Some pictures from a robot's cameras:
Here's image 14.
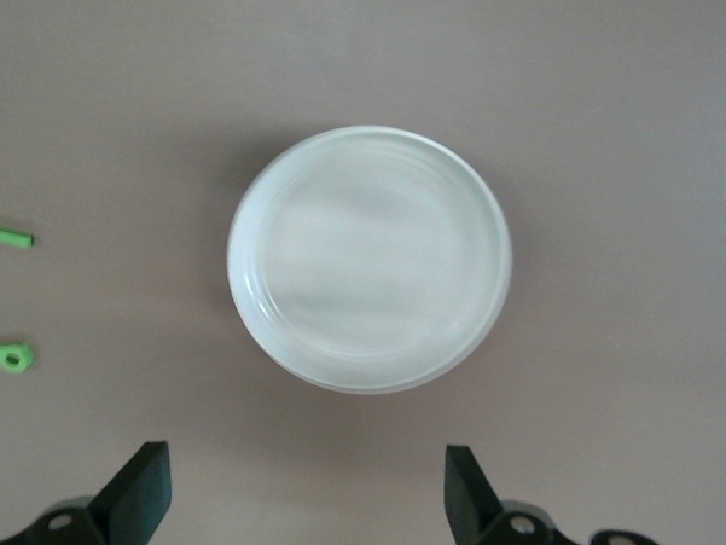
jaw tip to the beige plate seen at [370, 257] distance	20.6 cm.
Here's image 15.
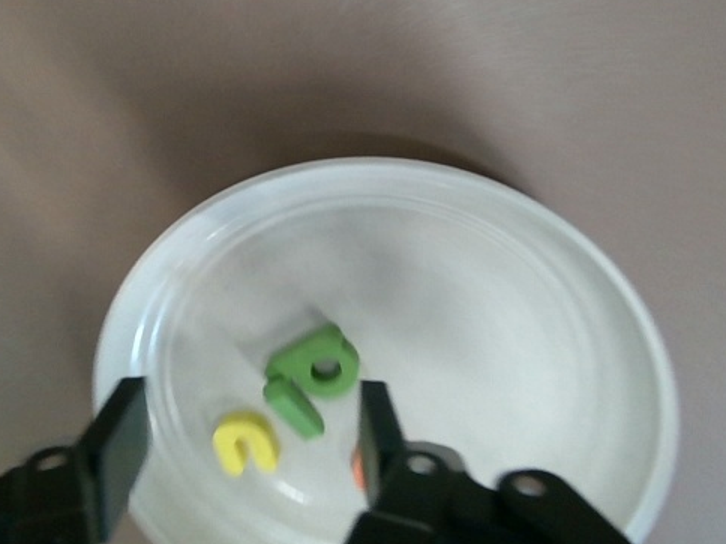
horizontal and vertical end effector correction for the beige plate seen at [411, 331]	Right 5.4 cm / up 0.5 cm.
